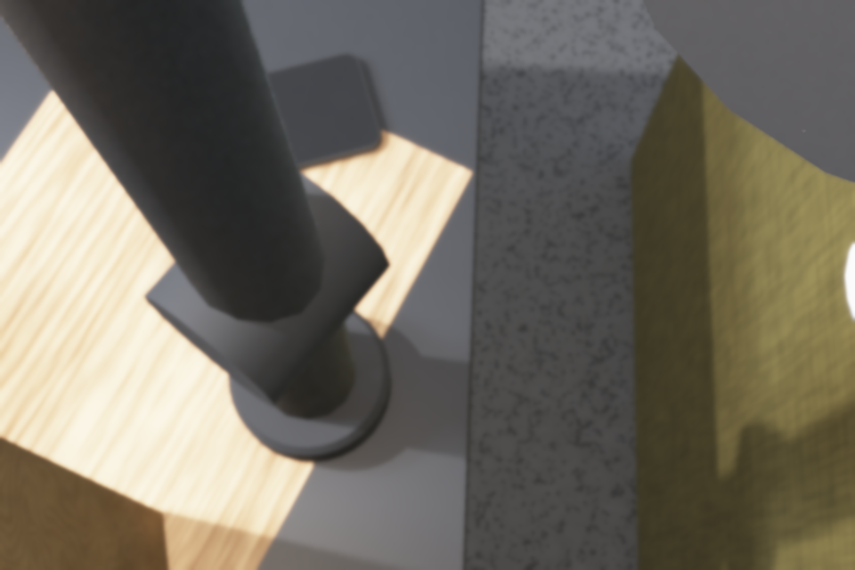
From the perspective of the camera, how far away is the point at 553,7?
150.7 centimetres

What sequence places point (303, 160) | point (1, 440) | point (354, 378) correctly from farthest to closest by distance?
point (303, 160) → point (354, 378) → point (1, 440)

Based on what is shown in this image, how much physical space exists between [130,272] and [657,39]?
1028 millimetres

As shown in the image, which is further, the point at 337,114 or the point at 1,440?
the point at 337,114

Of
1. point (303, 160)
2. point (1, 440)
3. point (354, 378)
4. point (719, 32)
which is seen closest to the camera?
point (719, 32)

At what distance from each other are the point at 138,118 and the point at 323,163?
0.42 m

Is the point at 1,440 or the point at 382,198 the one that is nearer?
the point at 1,440

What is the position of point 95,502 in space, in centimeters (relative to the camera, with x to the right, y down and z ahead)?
(-15.2, 10.0, 48.5)

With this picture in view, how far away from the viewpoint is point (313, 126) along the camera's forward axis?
27.15 inches

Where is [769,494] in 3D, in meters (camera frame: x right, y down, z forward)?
(0.255, 0.156, 0.788)

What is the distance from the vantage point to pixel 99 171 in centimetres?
68.8

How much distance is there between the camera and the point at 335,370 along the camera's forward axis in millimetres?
533

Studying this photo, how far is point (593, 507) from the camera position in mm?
1289

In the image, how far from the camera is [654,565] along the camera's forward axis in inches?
46.27

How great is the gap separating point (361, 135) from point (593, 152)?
800 mm

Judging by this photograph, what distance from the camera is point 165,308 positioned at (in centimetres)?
41.9

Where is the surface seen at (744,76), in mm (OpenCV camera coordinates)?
(43, -28, 145)

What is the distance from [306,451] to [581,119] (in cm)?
95.3

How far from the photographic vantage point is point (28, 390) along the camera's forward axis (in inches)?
25.30

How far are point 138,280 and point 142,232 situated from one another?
32mm

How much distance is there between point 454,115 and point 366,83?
0.203ft

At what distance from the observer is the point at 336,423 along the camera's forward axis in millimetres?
602

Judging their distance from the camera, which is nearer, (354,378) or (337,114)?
(354,378)
